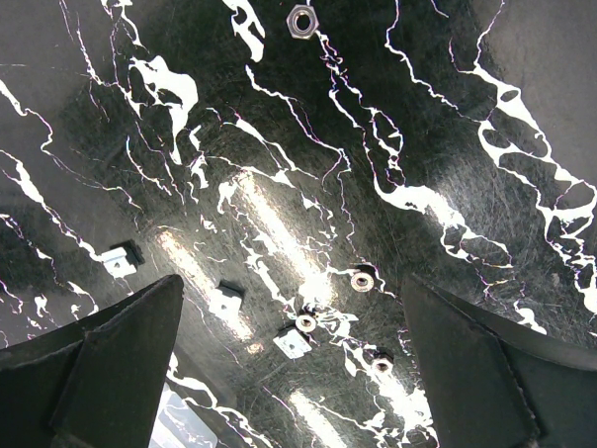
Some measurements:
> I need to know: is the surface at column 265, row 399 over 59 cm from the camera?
nope
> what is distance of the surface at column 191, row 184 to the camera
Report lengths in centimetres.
That's 22.7 cm.
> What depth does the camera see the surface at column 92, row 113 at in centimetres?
About 22.0 cm.
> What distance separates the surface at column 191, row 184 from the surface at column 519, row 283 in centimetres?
19.5 cm
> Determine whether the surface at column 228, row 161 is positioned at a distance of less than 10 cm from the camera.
nope
